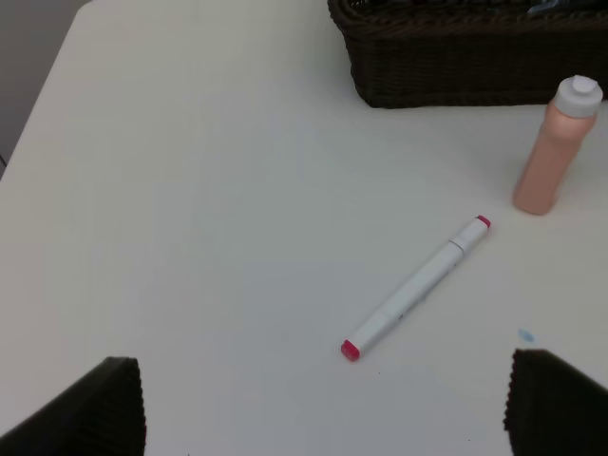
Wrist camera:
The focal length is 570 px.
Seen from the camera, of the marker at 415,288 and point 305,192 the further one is point 305,192.
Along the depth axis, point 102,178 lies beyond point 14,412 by 122 millimetres.
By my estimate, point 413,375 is 356 millimetres from the camera.
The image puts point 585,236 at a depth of 416 millimetres.
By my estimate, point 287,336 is 377 millimetres from the camera.
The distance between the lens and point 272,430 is 339 millimetres.
